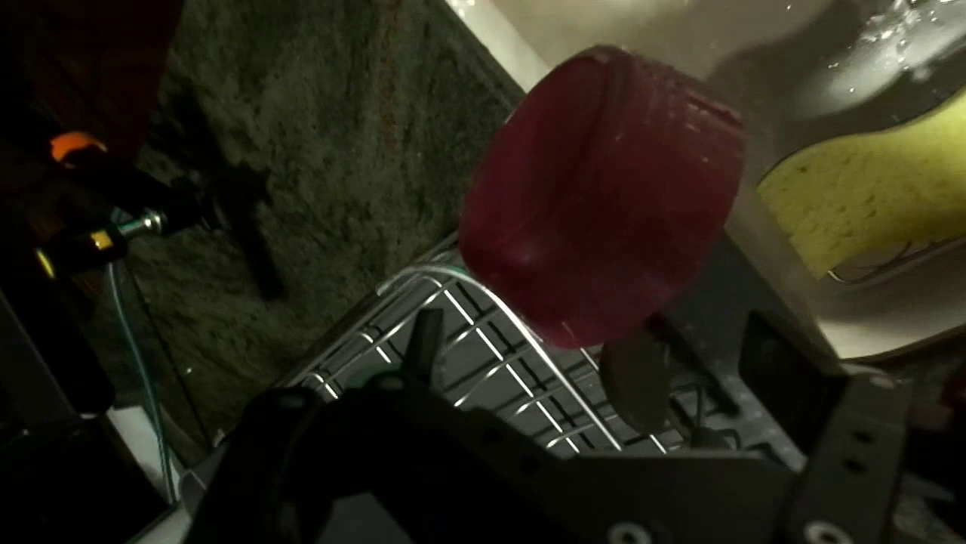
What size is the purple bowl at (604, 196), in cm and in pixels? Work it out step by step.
Physical span ≈ 9.9 cm
Opposite edges: (513, 309), (693, 80)
Apparent span = √((693 - 513)² + (309 - 80)²) = 291 px
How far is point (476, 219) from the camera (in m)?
0.212
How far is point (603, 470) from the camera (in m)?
0.088
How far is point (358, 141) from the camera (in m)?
0.400
